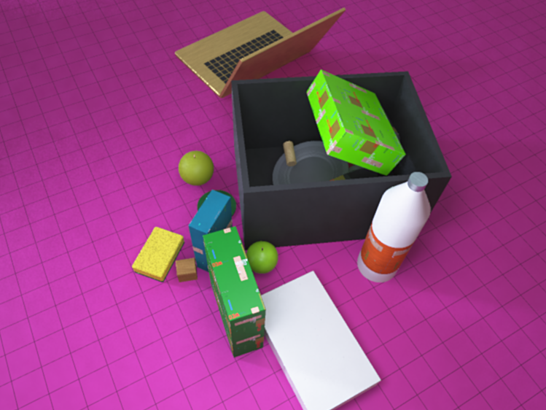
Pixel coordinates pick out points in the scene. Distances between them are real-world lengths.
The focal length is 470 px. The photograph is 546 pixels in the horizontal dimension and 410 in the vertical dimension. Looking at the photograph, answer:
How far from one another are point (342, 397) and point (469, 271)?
414mm

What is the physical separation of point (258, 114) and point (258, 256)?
1.131 feet

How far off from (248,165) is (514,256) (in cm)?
65.2

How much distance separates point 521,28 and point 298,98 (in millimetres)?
942

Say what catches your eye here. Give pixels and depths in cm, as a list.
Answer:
- cylinder (289, 154): 112.4 cm
- box (235, 291): 77.2 cm
- laptop (246, 40): 142.8 cm
- block (186, 270): 97.2 cm

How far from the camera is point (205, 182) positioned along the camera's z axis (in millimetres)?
1115

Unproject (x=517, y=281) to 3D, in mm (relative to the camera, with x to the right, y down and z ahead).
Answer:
(533, 168, 1026)

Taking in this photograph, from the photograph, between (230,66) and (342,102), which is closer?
(342,102)

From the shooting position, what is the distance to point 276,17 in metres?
1.52

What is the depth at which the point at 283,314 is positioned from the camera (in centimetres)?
92.4

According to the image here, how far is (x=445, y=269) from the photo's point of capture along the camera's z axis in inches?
40.81

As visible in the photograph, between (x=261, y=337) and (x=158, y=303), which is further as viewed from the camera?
(x=158, y=303)

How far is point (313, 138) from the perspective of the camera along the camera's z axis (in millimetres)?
1201

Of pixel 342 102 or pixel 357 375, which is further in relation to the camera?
pixel 342 102

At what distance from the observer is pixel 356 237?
1059mm

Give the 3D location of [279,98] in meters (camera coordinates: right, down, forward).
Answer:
(0.015, -0.241, 1.071)

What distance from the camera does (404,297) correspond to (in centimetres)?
99.6

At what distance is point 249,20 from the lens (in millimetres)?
1482
